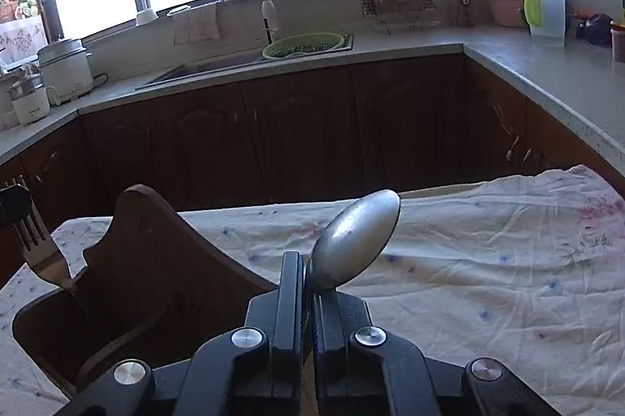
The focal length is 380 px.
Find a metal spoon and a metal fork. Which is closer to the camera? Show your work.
Metal spoon: at (359, 232), depth ≈ 10.4 cm
Metal fork: at (41, 252), depth ≈ 16.6 cm
Depths: 10.4 < 16.6
Answer: metal spoon
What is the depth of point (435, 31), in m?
1.28
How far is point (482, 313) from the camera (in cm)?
25.8
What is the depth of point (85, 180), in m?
1.34
